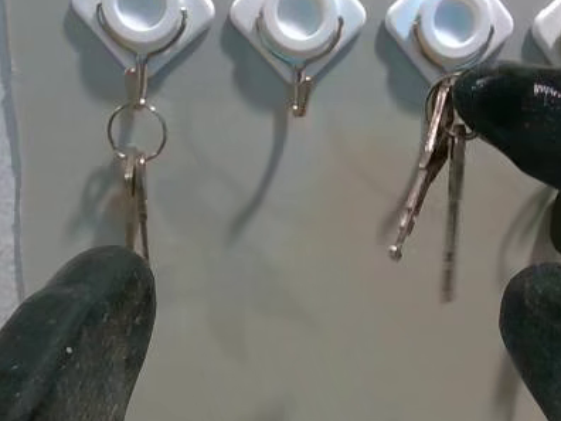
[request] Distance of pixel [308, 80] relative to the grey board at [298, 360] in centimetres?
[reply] It comes to 11.9cm.
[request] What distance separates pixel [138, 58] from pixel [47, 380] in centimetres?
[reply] 17.5cm
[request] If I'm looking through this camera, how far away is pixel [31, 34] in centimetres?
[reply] About 21.6cm.
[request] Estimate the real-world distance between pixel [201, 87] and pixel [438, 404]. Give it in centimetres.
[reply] About 17.4cm, straight-line.
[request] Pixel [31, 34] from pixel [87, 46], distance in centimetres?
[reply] I get 2.1cm.
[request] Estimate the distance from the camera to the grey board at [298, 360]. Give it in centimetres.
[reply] It's about 24.5cm away.
